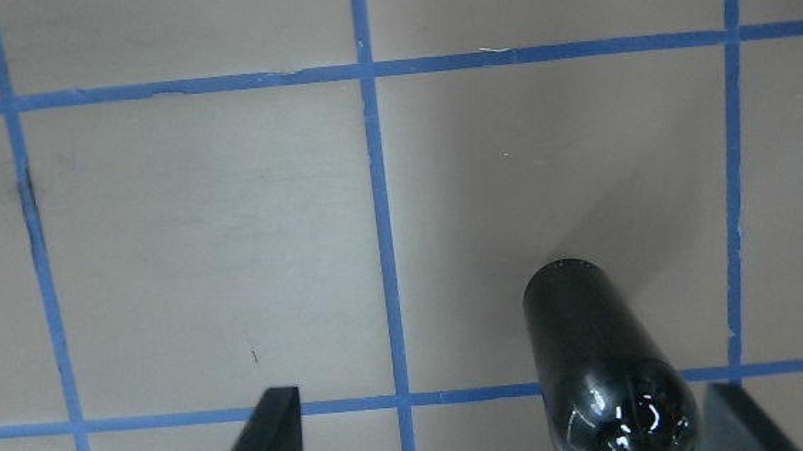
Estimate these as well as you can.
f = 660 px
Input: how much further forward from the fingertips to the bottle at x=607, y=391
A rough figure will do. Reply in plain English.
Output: Measured along the approach axis, the fingertips are short of the bottle at x=607, y=391 by 5 in.
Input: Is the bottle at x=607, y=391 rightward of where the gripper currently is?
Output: Yes.
